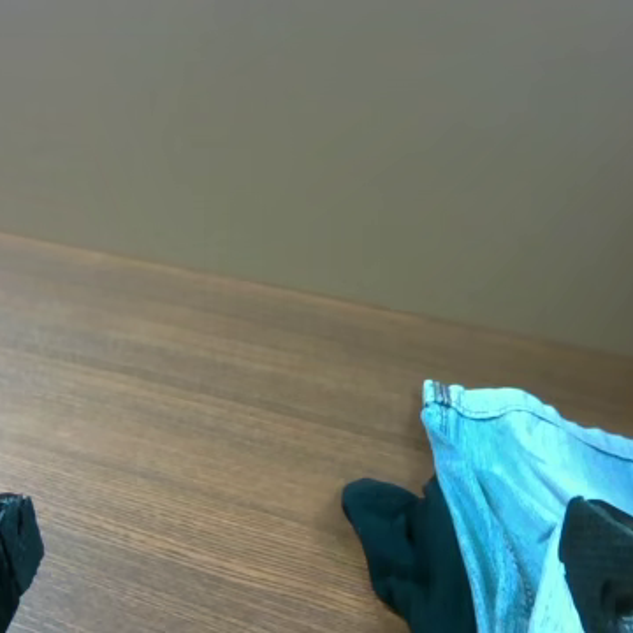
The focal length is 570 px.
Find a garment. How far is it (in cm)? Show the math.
Location: (401, 521)
Edge pixels: (369, 571), (456, 542)
Span in pixels = sqrt((456 - 369)^2 + (571 - 542)^2) = 92 px
True span: about 4.9 cm
Distance from the camera = focal length * true span / span in pixels = 570 * 4.9 / 92 = 30.4 cm
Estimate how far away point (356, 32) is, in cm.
52.3
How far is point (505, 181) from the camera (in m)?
0.55
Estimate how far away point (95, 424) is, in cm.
40.0
